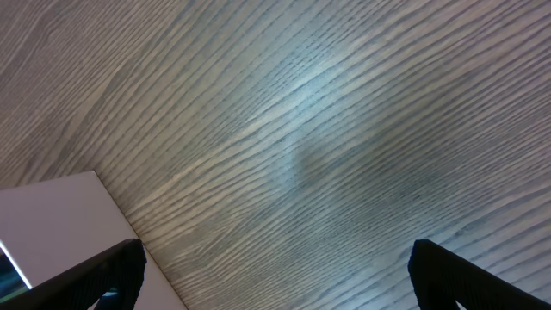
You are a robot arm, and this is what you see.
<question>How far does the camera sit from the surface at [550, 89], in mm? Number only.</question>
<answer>193</answer>
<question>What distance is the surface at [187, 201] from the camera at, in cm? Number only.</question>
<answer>27.8</answer>
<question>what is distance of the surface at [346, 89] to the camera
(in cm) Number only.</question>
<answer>22.7</answer>
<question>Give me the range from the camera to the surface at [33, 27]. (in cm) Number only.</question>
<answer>30.0</answer>
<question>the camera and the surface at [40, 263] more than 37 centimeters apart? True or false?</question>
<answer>False</answer>
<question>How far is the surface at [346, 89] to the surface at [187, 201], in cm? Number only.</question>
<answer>18.3</answer>
